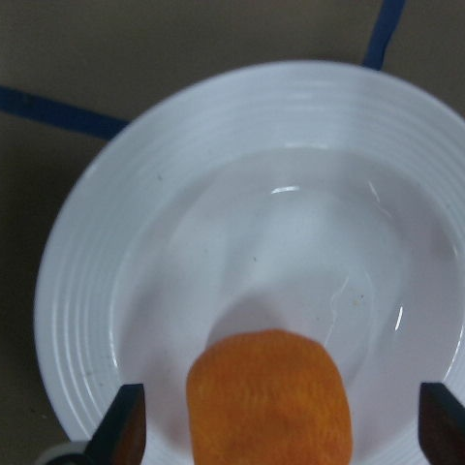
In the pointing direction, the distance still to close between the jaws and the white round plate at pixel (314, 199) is 50 mm.
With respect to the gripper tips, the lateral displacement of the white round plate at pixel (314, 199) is 19 mm right.
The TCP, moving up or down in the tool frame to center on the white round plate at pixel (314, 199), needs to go 68 mm up.
